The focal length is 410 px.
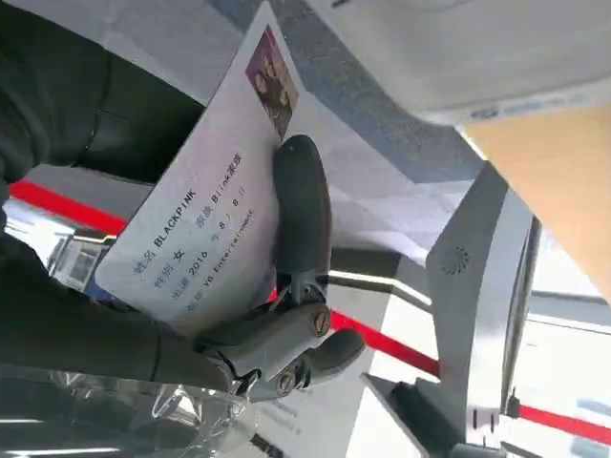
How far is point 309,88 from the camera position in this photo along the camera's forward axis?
1.56 meters

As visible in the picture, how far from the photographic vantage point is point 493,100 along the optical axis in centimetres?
14.0

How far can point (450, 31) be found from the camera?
119mm

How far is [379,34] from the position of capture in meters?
0.13

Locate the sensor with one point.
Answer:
(508, 48)

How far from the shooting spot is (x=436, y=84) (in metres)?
0.14

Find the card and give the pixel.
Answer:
(203, 220)
